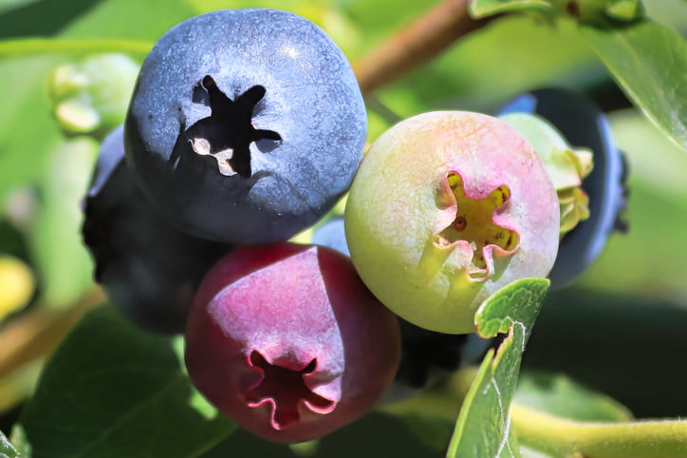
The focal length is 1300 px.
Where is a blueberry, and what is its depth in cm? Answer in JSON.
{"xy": [245, 124], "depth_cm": 8.3}
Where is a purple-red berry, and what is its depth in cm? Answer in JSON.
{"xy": [290, 341], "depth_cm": 8.3}
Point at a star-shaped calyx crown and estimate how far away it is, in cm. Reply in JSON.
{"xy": [478, 227], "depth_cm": 8.3}
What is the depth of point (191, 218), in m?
0.085
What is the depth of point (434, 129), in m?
0.083
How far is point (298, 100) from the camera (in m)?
0.083
